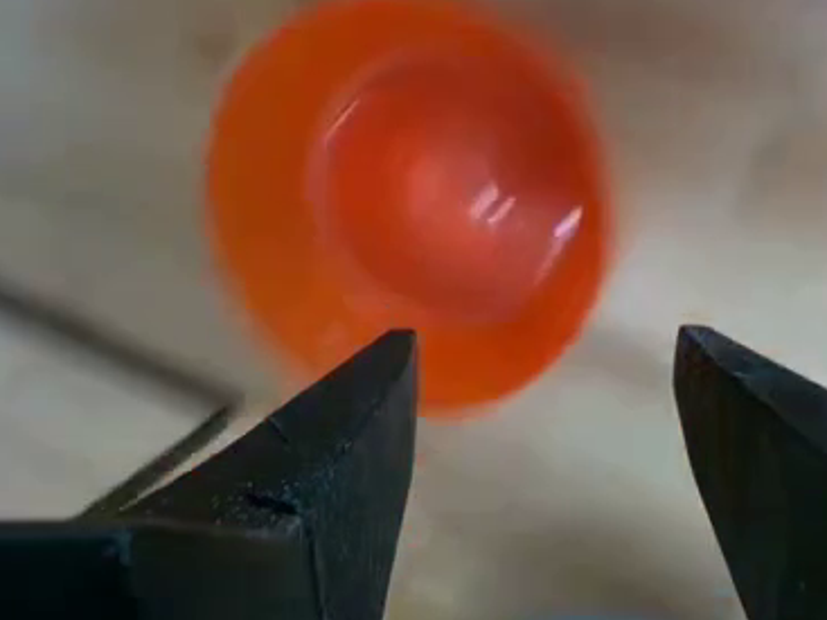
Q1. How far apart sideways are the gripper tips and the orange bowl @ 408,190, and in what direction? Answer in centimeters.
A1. 4.0 centimeters to the left

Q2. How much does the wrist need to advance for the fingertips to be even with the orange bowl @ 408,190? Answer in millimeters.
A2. 145 millimeters

